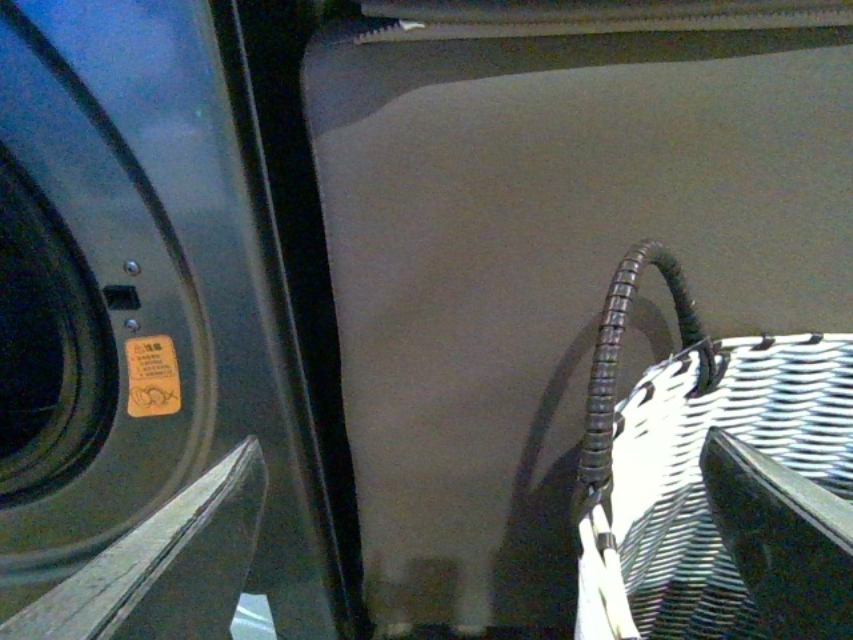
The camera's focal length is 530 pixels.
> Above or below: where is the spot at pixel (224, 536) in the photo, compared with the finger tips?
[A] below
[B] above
A
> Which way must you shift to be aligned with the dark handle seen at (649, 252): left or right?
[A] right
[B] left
A
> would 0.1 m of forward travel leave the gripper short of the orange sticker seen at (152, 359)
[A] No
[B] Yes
B
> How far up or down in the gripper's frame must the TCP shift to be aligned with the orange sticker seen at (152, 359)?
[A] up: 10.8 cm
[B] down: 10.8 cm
B
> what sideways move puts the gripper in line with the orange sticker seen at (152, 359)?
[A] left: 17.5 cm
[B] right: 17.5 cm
A
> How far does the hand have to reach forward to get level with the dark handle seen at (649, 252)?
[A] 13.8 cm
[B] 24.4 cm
A
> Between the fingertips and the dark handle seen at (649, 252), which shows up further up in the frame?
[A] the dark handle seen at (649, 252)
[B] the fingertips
A
